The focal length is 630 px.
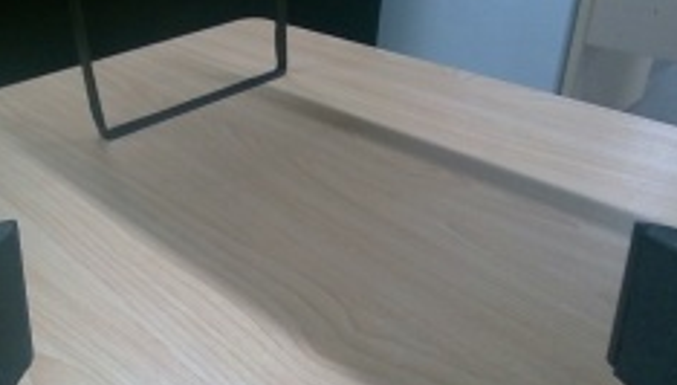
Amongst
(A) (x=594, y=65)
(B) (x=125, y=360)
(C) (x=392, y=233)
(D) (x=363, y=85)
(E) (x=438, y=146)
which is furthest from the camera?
(A) (x=594, y=65)

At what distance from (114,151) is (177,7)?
1.12 meters

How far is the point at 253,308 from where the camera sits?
0.39 metres

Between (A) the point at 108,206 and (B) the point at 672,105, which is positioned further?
(B) the point at 672,105

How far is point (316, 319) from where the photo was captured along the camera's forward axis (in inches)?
14.93

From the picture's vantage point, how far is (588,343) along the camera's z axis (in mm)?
375

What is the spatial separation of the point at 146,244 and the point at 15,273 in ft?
1.19

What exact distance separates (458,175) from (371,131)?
108mm

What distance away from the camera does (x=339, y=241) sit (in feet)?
1.48

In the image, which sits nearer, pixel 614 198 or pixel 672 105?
pixel 614 198

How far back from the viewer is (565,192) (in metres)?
0.52

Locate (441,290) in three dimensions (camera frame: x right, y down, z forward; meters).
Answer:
(0.064, 0.063, 0.409)

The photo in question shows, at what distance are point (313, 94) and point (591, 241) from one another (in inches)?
13.31

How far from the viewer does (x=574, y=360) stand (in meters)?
0.36

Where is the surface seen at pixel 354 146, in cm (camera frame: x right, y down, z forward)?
(1.3, -4.2, 58.4)

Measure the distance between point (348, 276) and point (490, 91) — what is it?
0.37 metres

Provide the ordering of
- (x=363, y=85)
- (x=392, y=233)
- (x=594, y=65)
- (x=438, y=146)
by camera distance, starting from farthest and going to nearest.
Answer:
(x=594, y=65)
(x=363, y=85)
(x=438, y=146)
(x=392, y=233)

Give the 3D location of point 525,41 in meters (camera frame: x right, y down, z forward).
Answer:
(0.501, -0.410, 1.794)

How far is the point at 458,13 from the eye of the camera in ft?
6.24

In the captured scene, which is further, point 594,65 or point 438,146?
point 594,65

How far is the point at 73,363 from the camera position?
33.4 cm

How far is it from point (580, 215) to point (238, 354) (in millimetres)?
286

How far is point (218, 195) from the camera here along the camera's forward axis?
500 millimetres
